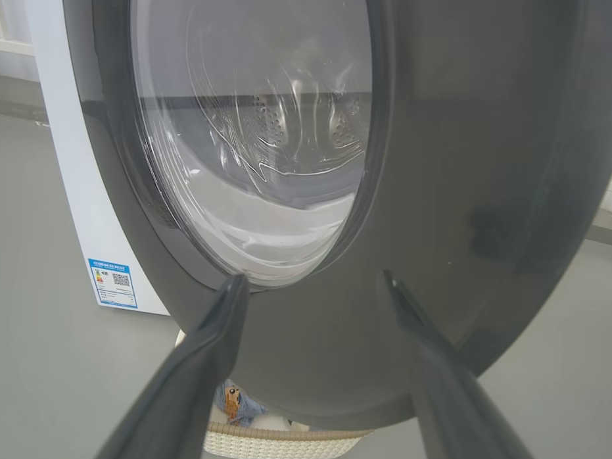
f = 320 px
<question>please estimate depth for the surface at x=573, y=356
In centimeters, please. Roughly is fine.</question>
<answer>It's roughly 72 centimeters from the lens.</answer>
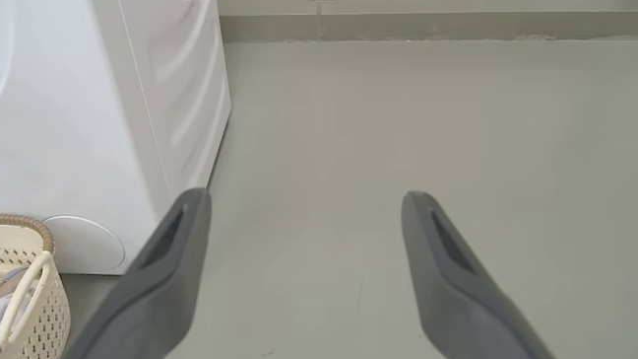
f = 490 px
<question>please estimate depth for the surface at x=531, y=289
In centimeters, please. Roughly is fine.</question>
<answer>It's roughly 62 centimeters from the lens.</answer>
